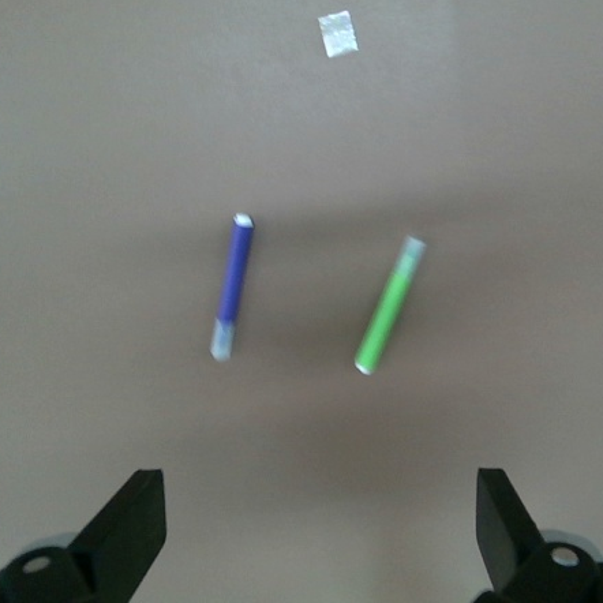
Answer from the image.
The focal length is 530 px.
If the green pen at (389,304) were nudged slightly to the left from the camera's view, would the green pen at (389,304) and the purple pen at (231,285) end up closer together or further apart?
Closer together
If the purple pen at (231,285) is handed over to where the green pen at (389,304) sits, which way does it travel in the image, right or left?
Right
